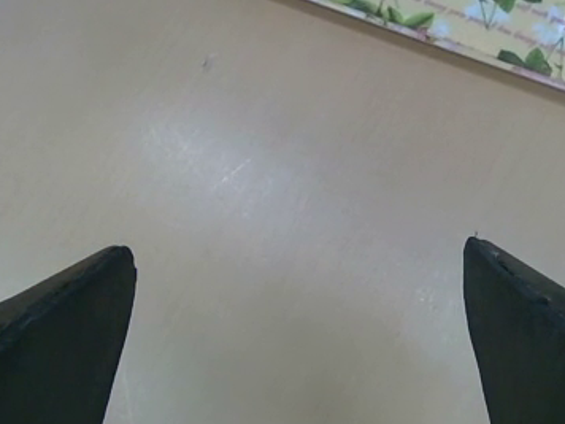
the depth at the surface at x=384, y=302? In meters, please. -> Roughly 0.32 m.
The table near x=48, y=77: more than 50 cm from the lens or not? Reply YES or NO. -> NO
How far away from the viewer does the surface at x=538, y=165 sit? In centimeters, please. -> Looks like 32 cm.
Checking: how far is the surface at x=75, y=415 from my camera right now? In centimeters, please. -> The surface at x=75, y=415 sits about 12 cm away.
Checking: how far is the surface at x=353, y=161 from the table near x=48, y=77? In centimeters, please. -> ~18 cm
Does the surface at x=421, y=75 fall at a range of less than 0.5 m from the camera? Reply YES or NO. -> YES
